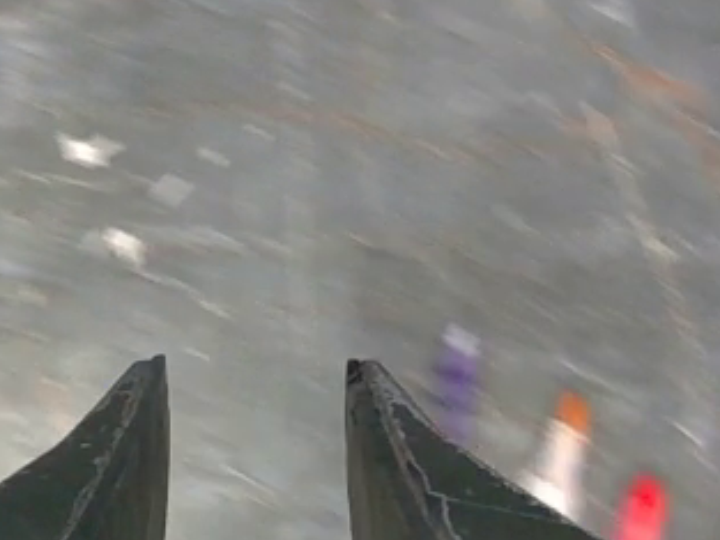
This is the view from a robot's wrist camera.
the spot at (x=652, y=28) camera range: 0.24 m
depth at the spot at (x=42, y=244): 0.24 m
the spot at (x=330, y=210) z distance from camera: 0.24 m
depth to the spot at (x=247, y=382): 0.24 m
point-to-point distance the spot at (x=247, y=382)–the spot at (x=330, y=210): 0.05 m
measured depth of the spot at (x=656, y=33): 0.24 m
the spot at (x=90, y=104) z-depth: 0.24 m
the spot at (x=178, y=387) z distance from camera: 0.24 m
